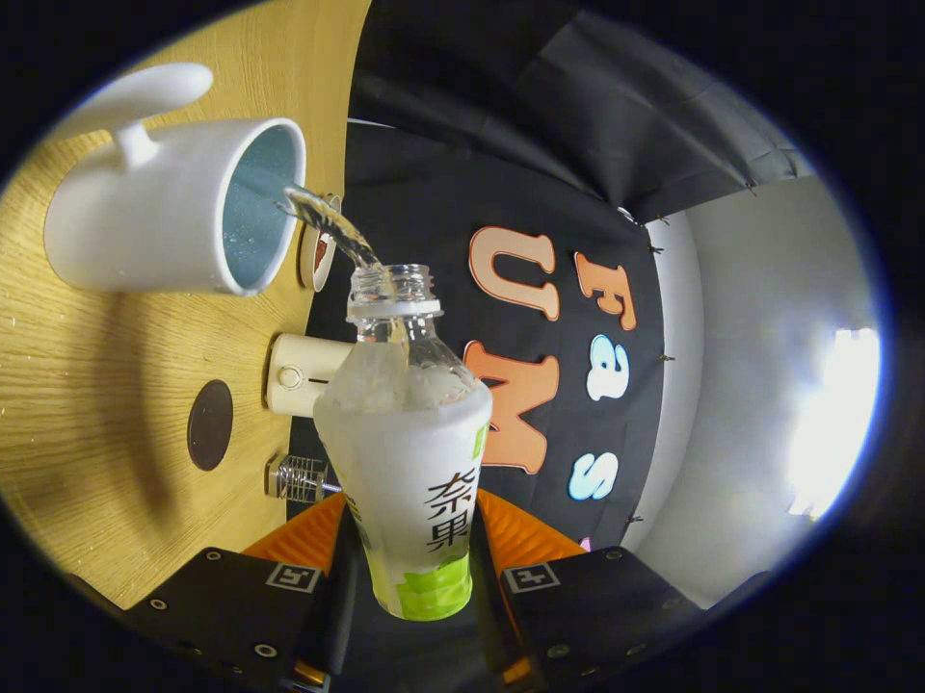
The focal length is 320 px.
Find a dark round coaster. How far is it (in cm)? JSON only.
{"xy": [209, 429], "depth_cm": 22.2}
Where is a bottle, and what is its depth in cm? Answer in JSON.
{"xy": [402, 405], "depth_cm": 8.5}
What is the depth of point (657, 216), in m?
1.077
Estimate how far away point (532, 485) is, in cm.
80.7
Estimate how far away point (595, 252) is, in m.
0.996
